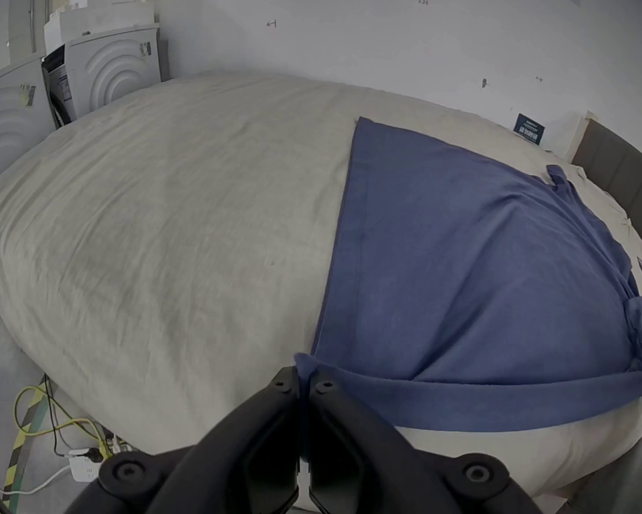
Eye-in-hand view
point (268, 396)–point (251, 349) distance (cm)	5.8
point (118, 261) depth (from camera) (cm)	16.0
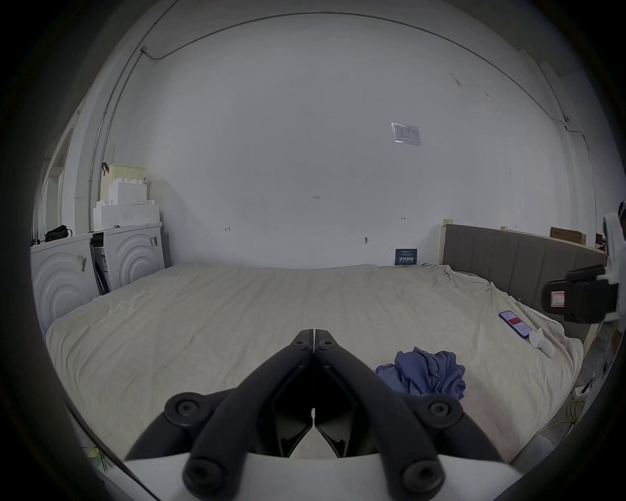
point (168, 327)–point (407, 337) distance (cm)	73.4
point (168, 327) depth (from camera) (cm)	44.1
